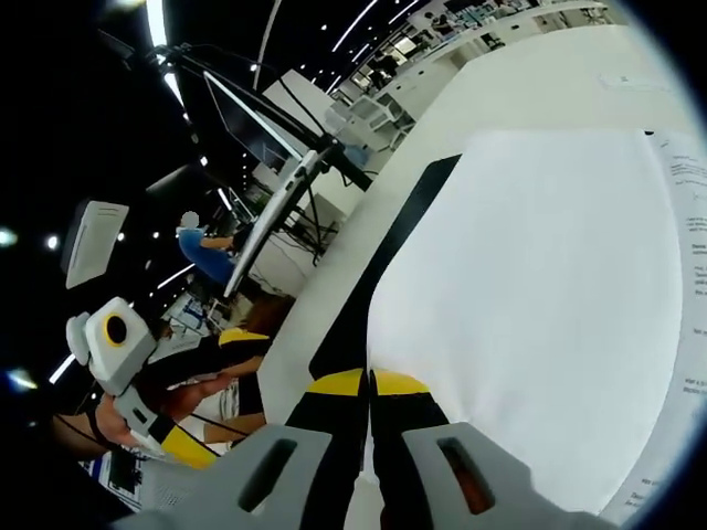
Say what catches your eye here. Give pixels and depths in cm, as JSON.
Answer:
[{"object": "page", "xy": [530, 299], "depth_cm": 10.9}]

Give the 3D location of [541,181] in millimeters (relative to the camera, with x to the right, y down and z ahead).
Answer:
(144, -71, 136)

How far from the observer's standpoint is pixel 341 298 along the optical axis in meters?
0.28

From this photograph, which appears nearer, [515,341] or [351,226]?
[515,341]

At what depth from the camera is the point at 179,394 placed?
0.15m

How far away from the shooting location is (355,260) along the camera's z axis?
314mm

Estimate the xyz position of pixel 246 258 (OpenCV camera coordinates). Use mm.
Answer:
(-171, -17, 317)

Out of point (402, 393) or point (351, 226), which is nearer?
point (402, 393)

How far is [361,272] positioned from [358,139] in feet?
12.24

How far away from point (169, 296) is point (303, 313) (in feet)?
18.94

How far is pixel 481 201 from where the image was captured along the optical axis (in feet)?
0.59

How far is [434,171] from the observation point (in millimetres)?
279

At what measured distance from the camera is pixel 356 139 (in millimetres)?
3394

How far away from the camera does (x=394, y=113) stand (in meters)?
2.45

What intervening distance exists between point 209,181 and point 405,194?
57.54 inches

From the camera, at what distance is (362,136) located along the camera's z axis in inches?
120.73

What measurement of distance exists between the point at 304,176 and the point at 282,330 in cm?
26.4

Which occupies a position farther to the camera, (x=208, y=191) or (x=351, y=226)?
(x=208, y=191)
